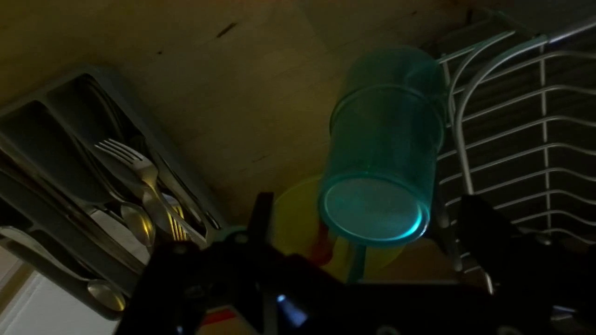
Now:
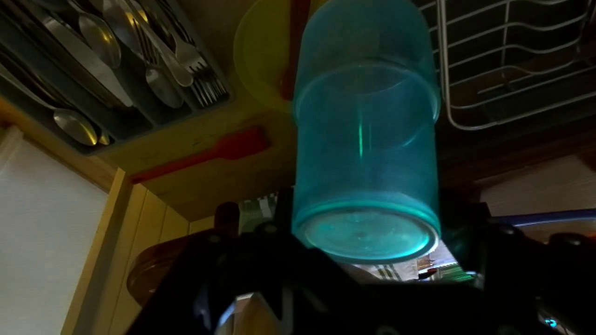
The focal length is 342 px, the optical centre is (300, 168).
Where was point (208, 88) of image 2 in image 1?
hidden
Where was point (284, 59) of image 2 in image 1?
[313, 232]
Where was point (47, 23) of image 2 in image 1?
[92, 213]
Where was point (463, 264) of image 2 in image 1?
on the gripper
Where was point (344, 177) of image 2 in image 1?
moved
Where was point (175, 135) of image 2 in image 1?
hidden
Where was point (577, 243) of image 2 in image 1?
on the gripper
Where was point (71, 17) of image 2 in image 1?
[114, 205]
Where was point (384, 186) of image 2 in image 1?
moved
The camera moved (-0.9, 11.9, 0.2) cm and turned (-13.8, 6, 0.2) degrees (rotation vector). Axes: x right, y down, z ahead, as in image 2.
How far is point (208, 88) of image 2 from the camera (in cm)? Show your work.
Match in image 1: hidden, so can't triangulate
Depth ≈ 43.8 cm
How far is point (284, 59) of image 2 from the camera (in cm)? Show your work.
Match in image 1: (313, 232)
Lens distortion: small
Corrected for the turn = (313, 232) rotated by (13.8, -6, -0.2) degrees = (277, 149)
Shift in y = 149 − 59 = 90 px
Pixels from centre = 149 − 168 = -19 px
Depth = (focal length × move down − pixels from centre × move ahead) ÷ shift = (342 × 11.9 − (-19) × 0.2) ÷ 90 = (4069.8 − (-3.8)) ÷ 90 = 4073.6 ÷ 90 = 45.3 cm
